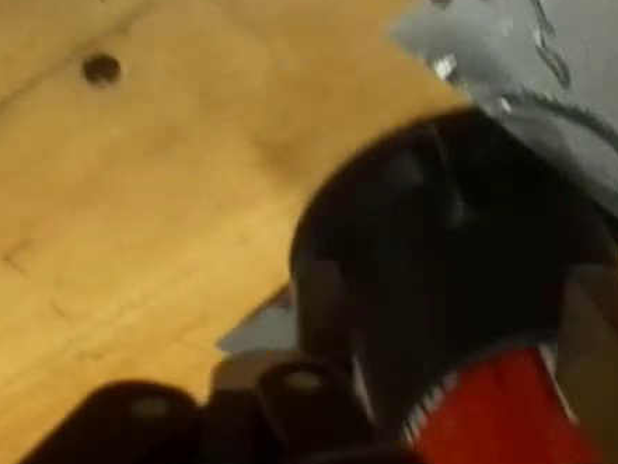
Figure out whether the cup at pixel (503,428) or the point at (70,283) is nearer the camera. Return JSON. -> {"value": "cup at pixel (503,428)"}
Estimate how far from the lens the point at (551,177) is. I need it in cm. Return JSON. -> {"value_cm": 28.3}
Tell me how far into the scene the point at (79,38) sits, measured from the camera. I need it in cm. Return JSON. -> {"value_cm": 24.2}
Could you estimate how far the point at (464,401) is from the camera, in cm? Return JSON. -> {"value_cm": 24.0}
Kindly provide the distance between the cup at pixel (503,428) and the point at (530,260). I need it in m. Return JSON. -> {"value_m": 0.046}
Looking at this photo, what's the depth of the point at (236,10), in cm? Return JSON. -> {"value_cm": 24.5}
